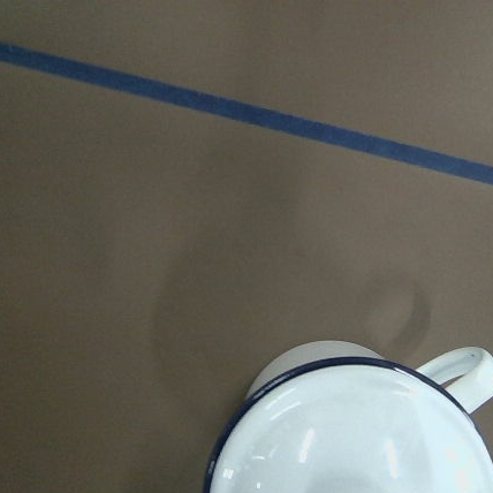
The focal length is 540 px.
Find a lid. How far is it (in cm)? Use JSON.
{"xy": [344, 457], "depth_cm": 17.7}
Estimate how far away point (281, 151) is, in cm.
28.6
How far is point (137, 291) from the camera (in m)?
0.286
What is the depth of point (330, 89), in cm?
28.6
